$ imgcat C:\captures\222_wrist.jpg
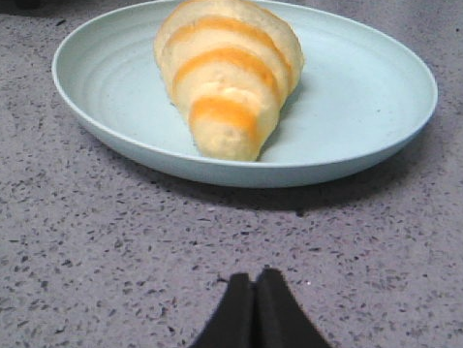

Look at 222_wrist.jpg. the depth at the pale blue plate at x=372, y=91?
Around 283 millimetres.

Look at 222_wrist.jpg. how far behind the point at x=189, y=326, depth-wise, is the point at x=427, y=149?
The point at x=427, y=149 sits 92 millimetres further back.

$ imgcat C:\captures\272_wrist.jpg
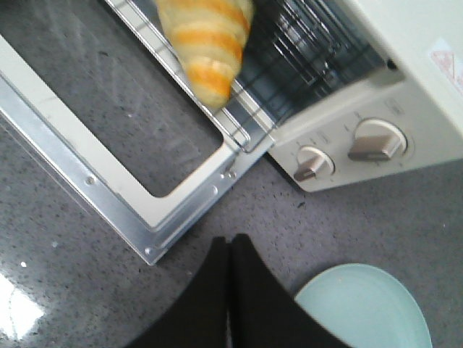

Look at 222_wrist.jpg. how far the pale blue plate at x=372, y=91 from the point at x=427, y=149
~55 millimetres

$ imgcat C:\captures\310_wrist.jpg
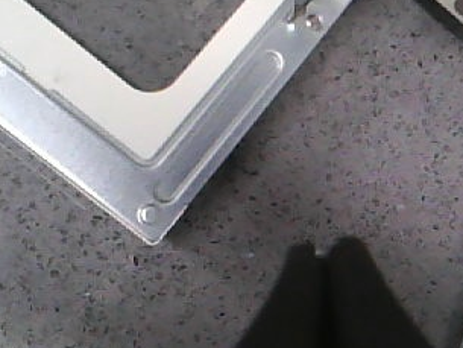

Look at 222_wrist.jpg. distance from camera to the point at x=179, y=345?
About 149 millimetres.

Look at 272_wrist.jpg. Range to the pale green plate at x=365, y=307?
I'd estimate 386 millimetres.

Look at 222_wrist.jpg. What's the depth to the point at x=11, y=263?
Around 171 millimetres.

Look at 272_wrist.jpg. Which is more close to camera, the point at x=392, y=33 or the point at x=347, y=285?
The point at x=392, y=33, by the look of it.

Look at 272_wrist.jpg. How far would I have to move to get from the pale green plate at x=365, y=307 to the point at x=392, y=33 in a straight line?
My estimate is 295 millimetres.

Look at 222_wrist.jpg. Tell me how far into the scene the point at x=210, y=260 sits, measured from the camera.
The point at x=210, y=260 sits about 177 millimetres away.

